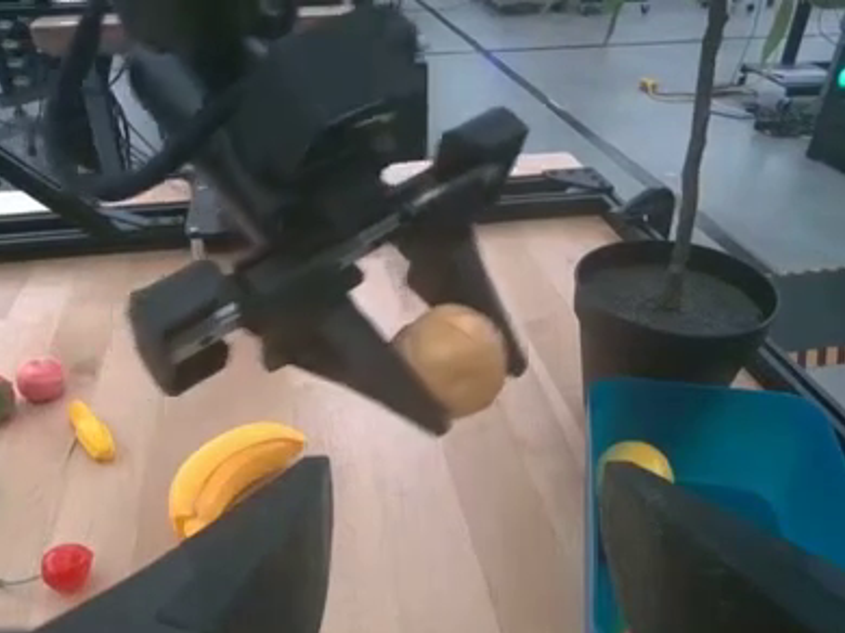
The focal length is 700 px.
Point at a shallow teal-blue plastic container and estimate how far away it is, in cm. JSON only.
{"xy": [746, 443], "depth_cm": 41.5}
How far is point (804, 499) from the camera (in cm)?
38.6
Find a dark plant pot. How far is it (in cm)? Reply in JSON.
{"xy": [694, 345], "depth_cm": 38.9}
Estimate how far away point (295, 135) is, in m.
0.241
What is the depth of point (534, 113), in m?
3.662
